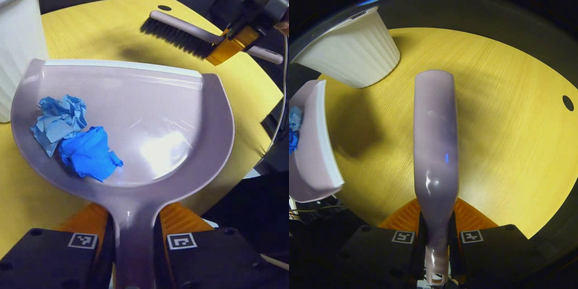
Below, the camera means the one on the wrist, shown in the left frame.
What's the depth of pixel (95, 18) in this frame? Report lengths in cm. No need to be exact.
I'd estimate 31cm.
pixel (163, 227) or the pale lilac plastic dustpan at (133, 110) nearer to camera
Pixel (163, 227) is closer.
What's nearer the camera in this picture, pixel (276, 94) or pixel (135, 163)?
Pixel (135, 163) sits closer.
How far does pixel (139, 172) lie from the point of view of this shot? Report lengths in cm. No need to be exact.
I'd say 15cm.
From where this photo was taken, how far away is pixel (73, 92)? Report lengths in cm. No need to be exact.
I'd say 15cm.
Estimate depth: pixel (84, 62). Report lengths in cm. No need to be exact.
Its depth is about 14cm.
how far is it pixel (139, 172) to the pale lilac plastic dustpan at (133, 110)
Report lengths in cm. No need to be exact.
Roughly 6cm in a straight line.
